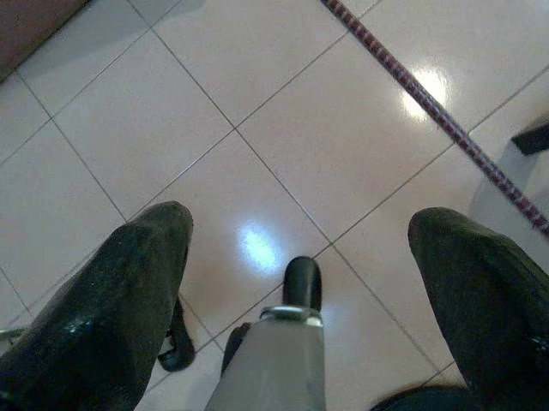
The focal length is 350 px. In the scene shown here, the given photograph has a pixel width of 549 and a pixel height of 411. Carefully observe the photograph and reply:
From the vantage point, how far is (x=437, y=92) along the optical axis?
61.8 centimetres

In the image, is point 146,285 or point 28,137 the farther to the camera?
point 28,137

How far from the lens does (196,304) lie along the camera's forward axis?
2.210 ft

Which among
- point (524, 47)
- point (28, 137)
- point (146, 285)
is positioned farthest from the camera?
point (28, 137)

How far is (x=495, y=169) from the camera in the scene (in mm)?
601

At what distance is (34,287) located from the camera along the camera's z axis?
731mm

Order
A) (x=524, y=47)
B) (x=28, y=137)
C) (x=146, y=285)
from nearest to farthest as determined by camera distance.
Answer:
(x=146, y=285)
(x=524, y=47)
(x=28, y=137)

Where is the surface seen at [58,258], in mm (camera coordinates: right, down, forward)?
(-452, 120, 726)

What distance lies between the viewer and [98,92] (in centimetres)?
72.8

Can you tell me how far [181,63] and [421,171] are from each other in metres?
0.512

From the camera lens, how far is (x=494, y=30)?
0.607 metres

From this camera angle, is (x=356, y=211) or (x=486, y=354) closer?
(x=486, y=354)

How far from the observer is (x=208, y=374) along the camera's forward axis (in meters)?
0.669

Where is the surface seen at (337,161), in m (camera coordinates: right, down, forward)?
(0.121, -0.074, 0.641)

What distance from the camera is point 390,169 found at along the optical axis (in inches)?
24.66

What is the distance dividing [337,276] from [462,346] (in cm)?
57.3

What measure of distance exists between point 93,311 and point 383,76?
66.5 cm

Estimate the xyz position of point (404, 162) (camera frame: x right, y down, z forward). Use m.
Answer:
(0.239, -0.071, 0.623)

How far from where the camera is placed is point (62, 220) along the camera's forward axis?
0.730 meters

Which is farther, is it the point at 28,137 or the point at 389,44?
the point at 28,137

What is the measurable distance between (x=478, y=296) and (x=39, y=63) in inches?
37.23

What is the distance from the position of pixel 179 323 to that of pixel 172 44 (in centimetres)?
55.8

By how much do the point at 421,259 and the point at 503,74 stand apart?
0.672 meters
